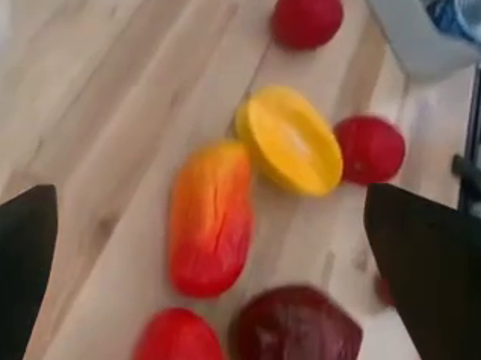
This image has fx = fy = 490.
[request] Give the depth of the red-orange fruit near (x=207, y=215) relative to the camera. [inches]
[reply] 13.3 inches.
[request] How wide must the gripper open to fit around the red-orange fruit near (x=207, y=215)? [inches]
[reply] 2.4 inches.
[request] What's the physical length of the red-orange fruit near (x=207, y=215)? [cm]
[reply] 10.8 centimeters.
